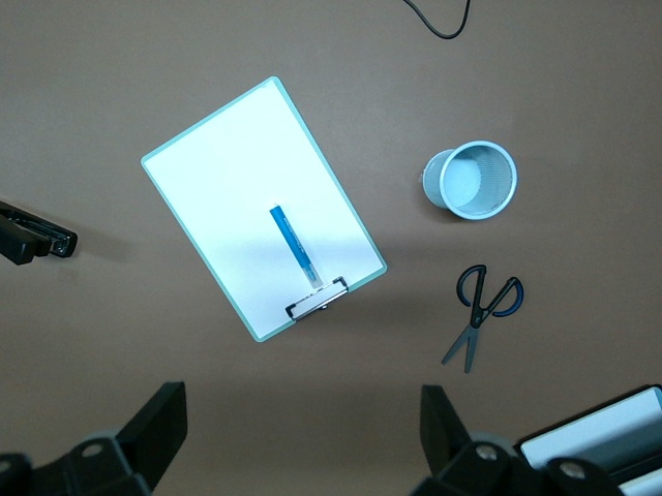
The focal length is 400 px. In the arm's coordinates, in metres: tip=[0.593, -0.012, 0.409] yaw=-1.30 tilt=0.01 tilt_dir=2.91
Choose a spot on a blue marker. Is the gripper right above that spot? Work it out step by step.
Blue marker: at (295, 245)
Going straight down, the gripper lands at: (324, 255)
Offset right in the picture ≈ -0.041 m
Offset up in the picture ≈ 0.017 m
Picture right, in the arm's axes = (cos(yaw), sin(yaw)) = (cos(-1.30), sin(-1.30)) = (0.267, -0.964)
Picture up, in the arm's axes = (-sin(yaw), cos(yaw)) = (0.964, 0.267)
Move = offset right · picture right + offset up · picture up = -0.041 · (0.267, -0.964) + 0.017 · (0.964, 0.267) = (0.005, 0.044) m
Target = tip + move = (0.593, -0.012) + (0.005, 0.044) = (0.598, 0.032) m
Length of the move = √(0.005² + 0.044²) = 0.044 m
Lined up (within 0.02 m)? 0.044 ≥ 0.02, so no
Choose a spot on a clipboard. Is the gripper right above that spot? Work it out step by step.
Clipboard: at (251, 157)
Going straight down, the gripper lands at: (324, 255)
Offset right in the picture ≈ -0.099 m
Offset up in the picture ≈ 0.137 m
Picture right, in the arm's axes = (cos(yaw), sin(yaw)) = (cos(-1.30), sin(-1.30)) = (0.267, -0.964)
Picture up, in the arm's axes = (-sin(yaw), cos(yaw)) = (0.964, 0.267)
Move = offset right · picture right + offset up · picture up = -0.099 · (0.267, -0.964) + 0.137 · (0.964, 0.267) = (0.106, 0.132) m
Target = tip + move = (0.593, -0.012) + (0.106, 0.132) = (0.699, 0.120) m
Length of the move = √(0.106² + 0.132²) = 0.169 m
Lined up (within 0.02 m)? 0.169 ≥ 0.02, so no
